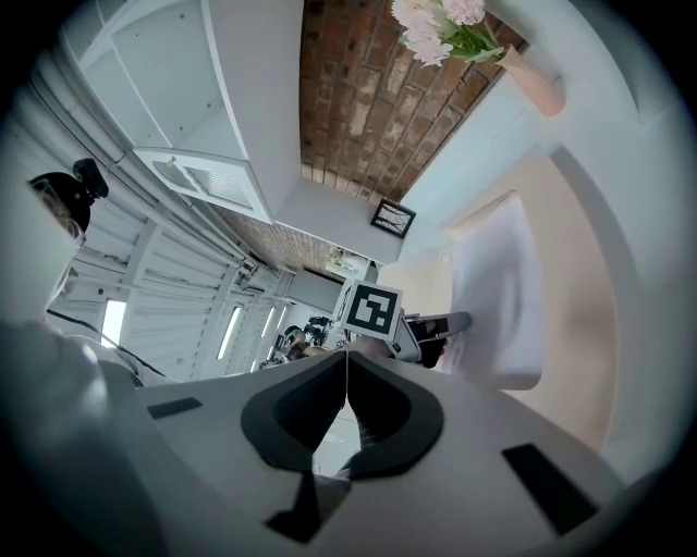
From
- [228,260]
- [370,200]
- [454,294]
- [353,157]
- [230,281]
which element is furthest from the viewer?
[230,281]

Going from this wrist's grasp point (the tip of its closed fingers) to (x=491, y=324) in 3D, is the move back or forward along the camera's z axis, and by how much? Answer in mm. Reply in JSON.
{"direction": "forward", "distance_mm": 73}

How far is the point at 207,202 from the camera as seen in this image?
56.41 inches

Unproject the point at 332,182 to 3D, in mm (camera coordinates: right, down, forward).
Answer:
(-74, -433, 724)

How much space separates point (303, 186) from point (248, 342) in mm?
4692

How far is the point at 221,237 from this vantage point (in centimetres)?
190.3

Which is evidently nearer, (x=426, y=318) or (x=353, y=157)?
(x=426, y=318)

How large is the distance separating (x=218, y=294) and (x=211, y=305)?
26.4 cm

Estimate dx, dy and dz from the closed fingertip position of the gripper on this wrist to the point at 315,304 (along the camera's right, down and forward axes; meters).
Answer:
(-0.534, 0.450, 2.533)

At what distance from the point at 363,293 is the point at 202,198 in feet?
2.67

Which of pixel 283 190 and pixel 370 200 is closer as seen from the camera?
pixel 283 190

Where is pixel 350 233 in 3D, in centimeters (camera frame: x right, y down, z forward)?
(0.7, -15.6, 63.1)

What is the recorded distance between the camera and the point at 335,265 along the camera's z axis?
197.0 centimetres

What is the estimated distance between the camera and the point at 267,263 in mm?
3808

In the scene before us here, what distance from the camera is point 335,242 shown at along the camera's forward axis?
2.011 feet

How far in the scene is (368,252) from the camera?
24.76 inches

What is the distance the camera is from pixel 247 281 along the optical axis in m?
3.53

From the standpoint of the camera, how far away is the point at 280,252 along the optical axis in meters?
2.41

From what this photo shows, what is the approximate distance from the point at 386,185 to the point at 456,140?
0.36 m

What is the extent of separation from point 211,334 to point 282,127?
151.68 inches

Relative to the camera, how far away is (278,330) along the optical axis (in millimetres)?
4067

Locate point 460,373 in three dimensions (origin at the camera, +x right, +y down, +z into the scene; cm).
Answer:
(16.6, 14.9, 19.5)

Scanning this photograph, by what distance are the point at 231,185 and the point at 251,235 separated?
196.4 cm

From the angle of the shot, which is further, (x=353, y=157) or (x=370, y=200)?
(x=370, y=200)

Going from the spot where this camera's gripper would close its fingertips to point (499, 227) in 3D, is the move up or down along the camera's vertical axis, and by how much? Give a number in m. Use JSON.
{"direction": "up", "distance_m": 0.128}

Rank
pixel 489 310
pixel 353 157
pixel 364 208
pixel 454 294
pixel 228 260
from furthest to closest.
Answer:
pixel 228 260, pixel 364 208, pixel 353 157, pixel 454 294, pixel 489 310

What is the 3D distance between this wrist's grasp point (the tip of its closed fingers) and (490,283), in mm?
245
